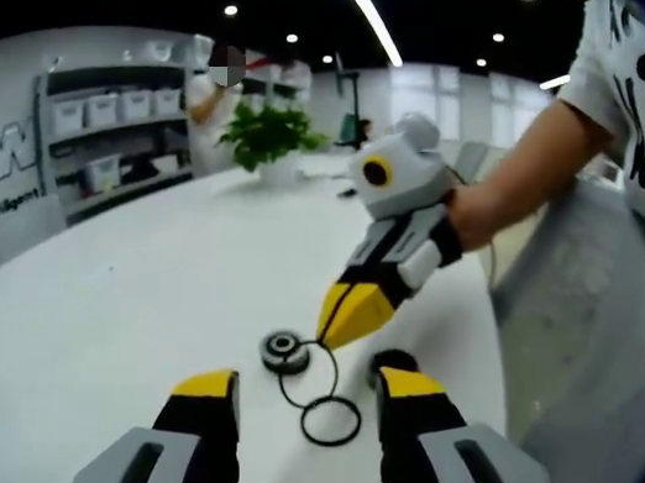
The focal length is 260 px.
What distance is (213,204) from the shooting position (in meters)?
0.734

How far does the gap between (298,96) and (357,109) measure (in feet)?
8.499

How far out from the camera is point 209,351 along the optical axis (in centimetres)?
22.4

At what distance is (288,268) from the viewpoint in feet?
1.241

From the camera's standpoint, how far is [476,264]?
0.375 metres

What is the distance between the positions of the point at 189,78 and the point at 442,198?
8.946 ft

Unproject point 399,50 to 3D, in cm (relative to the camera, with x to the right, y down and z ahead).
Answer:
(159.0, -376.0, 400.3)

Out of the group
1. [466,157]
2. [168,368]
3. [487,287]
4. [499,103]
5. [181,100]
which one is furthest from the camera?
[499,103]

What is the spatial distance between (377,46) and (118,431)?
582.0cm

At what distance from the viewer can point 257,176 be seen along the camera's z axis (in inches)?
46.20

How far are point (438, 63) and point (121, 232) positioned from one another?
18.014ft

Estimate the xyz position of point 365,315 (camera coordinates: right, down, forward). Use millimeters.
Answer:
(27, 46, 157)

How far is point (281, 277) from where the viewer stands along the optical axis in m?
0.356

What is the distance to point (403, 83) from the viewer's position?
169.49 inches

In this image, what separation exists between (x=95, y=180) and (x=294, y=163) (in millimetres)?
1962

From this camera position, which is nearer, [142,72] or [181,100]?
[142,72]

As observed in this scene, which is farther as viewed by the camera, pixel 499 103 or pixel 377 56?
pixel 377 56

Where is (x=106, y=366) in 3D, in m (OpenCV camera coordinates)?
(-0.222, 0.129, 0.181)

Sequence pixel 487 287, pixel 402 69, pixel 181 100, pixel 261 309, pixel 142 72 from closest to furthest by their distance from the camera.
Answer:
pixel 261 309 < pixel 487 287 < pixel 142 72 < pixel 181 100 < pixel 402 69

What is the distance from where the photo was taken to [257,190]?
877 mm

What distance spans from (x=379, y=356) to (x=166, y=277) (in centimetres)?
32.8

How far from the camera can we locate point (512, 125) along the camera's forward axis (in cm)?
358.7

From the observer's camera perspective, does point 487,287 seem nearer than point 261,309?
No
